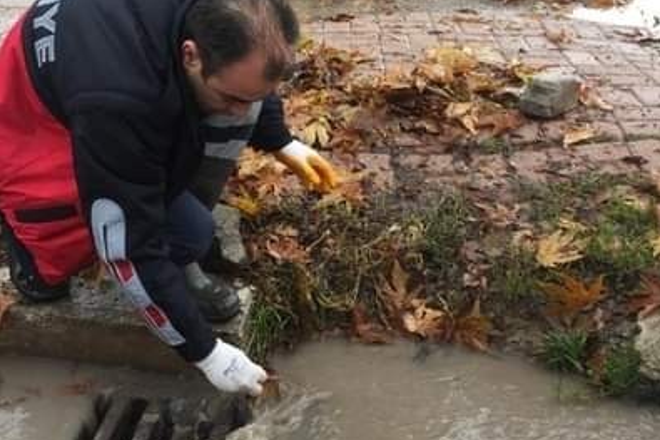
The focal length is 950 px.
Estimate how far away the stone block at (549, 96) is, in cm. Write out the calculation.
Endpoints: (518, 95), (580, 95)
Actual size ≈ 25.1 cm
Size in pixels = 580 - 518 = 62 px
Depth = focal length · actual size / size in pixels = 950 · 25.1 / 62 = 384.6 cm
